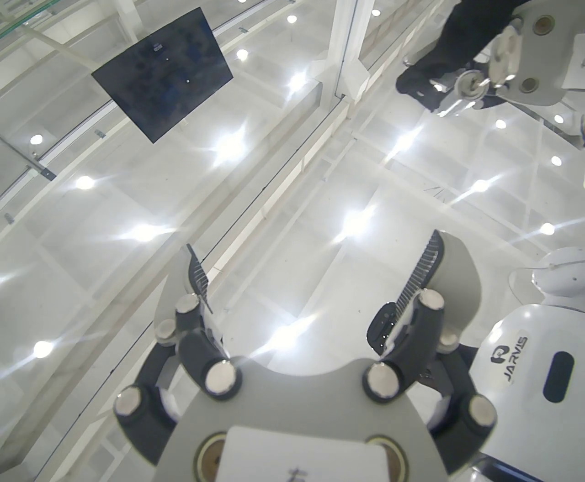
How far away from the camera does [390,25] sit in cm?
432.0

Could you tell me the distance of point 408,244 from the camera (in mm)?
3641

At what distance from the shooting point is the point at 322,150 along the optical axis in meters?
4.148

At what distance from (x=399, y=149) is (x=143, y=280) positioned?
4.933 meters

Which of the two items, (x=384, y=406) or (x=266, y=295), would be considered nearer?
(x=384, y=406)

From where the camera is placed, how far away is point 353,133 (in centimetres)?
415.4

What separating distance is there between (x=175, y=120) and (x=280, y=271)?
8.856 ft

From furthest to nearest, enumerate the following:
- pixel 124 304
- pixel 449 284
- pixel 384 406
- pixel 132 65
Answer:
pixel 124 304, pixel 132 65, pixel 449 284, pixel 384 406

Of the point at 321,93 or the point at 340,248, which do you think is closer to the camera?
the point at 340,248

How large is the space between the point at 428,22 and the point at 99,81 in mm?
6022

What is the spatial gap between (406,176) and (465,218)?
1.180 meters

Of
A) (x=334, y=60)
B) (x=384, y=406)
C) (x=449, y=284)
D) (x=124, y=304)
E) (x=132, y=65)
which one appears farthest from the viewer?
(x=334, y=60)

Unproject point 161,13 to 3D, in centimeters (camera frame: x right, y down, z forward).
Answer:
(-211.7, -332.5, 295.9)

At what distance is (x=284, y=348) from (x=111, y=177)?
396.6 centimetres

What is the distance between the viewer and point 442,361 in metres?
0.079

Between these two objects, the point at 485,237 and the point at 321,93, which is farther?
the point at 321,93

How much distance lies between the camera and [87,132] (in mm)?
3093

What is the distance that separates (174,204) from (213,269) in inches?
49.43

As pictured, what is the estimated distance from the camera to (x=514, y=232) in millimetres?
3653

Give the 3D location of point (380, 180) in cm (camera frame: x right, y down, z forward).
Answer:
(145.3, -94.0, 393.3)

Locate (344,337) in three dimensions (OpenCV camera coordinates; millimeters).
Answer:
(696, 1607, 3381)

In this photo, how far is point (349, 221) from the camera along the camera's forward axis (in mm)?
3821

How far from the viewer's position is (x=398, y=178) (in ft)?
12.840
